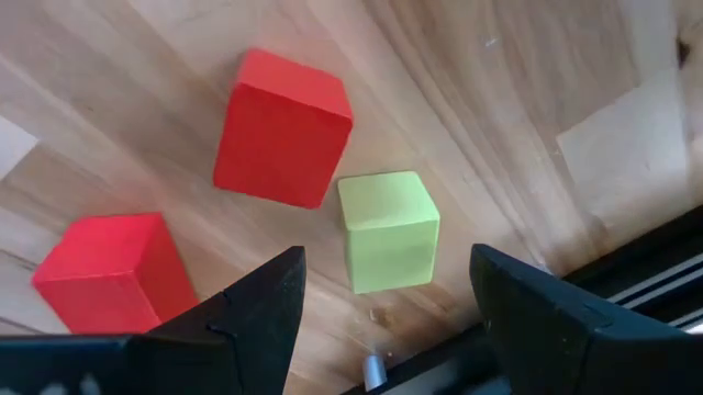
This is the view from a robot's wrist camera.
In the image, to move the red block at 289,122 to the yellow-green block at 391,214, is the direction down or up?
Down
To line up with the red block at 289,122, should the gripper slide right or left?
Left
